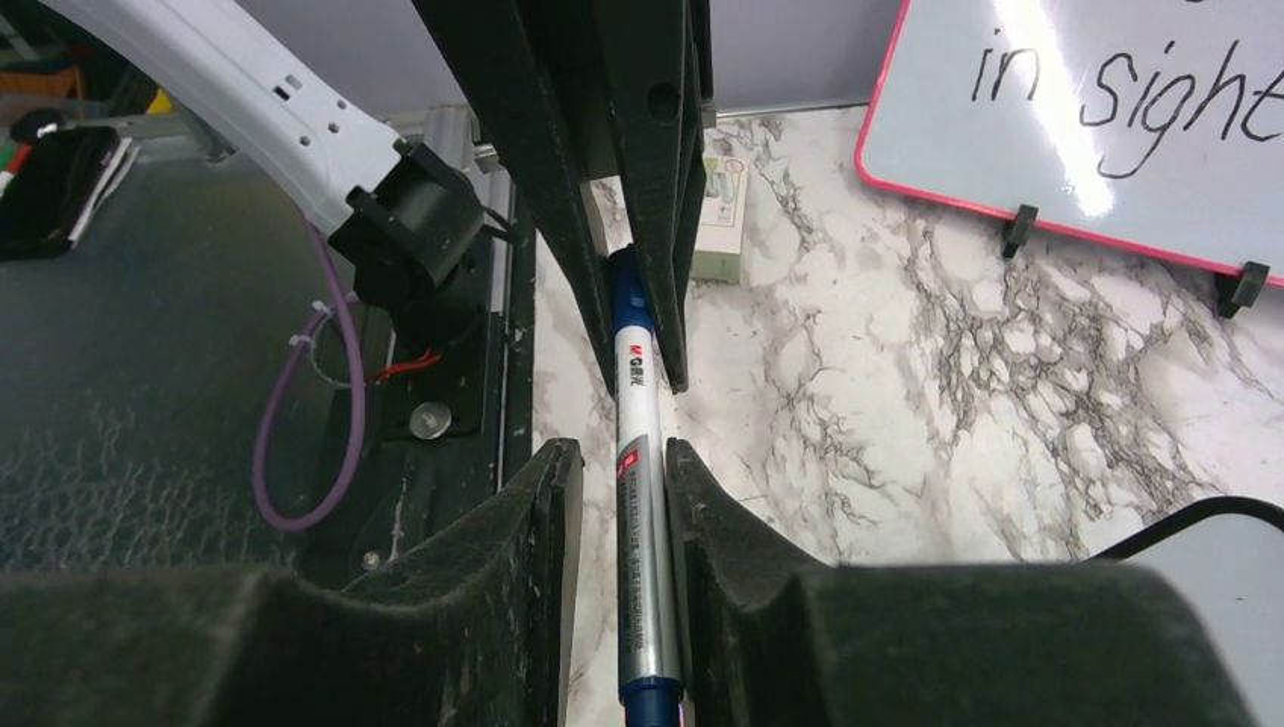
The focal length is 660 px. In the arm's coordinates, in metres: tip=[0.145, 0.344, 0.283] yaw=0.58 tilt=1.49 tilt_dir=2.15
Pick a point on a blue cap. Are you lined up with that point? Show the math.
Blue cap: at (630, 296)
Going straight down, the gripper lands at: (660, 679)
Offset right in the picture ≈ 0.001 m
Offset up in the picture ≈ 0.049 m
Picture right, in the arm's axes = (cos(yaw), sin(yaw)) = (cos(0.58), sin(0.58)) = (0.836, 0.548)
Picture up, in the arm's axes = (-sin(yaw), cos(yaw)) = (-0.548, 0.836)
Move = offset right · picture right + offset up · picture up = 0.001 · (0.836, 0.548) + 0.049 · (-0.548, 0.836) = (-0.026, 0.042) m
Goal = tip + move = (0.145, 0.344) + (-0.026, 0.042) = (0.119, 0.386) m
Distance to move = √((-0.026)² + 0.042²) = 0.049 m
Lined up (within 0.02 m)? 0.049 ≥ 0.02, so no
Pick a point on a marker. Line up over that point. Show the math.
Marker: at (648, 602)
Going straight down, the gripper lands at: (660, 679)
Offset right in the picture ≈ 0.007 m
Offset up in the picture ≈ -0.039 m, ignoring height (the point only appears above the landing spot because of the viewpoint)
Picture right, in the arm's axes = (cos(yaw), sin(yaw)) = (cos(0.58), sin(0.58)) = (0.836, 0.548)
Picture up, in the arm's axes = (-sin(yaw), cos(yaw)) = (-0.548, 0.836)
Move = offset right · picture right + offset up · picture up = 0.007 · (0.836, 0.548) + (-0.039) · (-0.548, 0.836) = (0.027, -0.029) m
Goal = tip + move = (0.145, 0.344) + (0.027, -0.029) = (0.172, 0.315) m
Distance to move = √(0.027² + (-0.029)²) = 0.040 m
Already lined up (within 0.02 m)? 0.040 ≥ 0.02, so no
